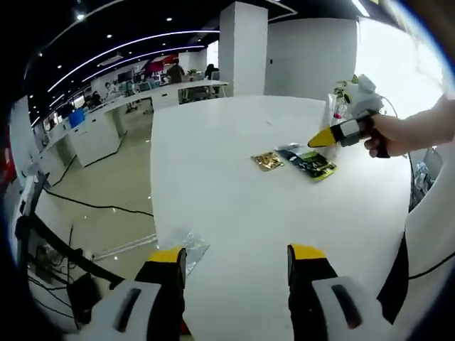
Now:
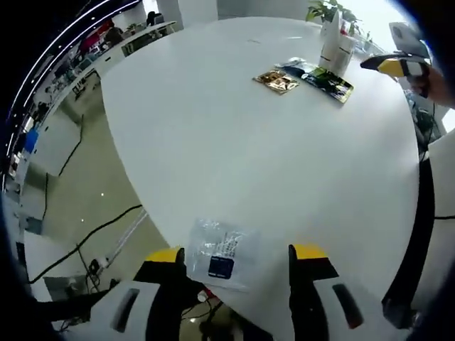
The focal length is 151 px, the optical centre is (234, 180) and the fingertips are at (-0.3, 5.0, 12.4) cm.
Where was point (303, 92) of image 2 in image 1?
[285, 171]
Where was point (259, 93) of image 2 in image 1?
[248, 169]
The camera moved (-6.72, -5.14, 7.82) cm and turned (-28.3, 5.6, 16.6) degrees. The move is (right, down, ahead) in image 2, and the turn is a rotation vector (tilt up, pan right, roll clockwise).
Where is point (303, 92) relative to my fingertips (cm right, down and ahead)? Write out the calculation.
Match in image 1: (285, 171)
Lens distortion: too large to triangulate
Depth by eye ≈ 20.5 cm
Right of the camera ≈ 11.9 cm
Down from the camera ≈ -15.0 cm
Offset = (right, down, depth) − fingertips = (11.9, -15.0, 20.5) − (-0.3, 5.0, 12.4) = (12.2, -20.0, 8.1) cm
Would the fingertips close on that exact spot? no
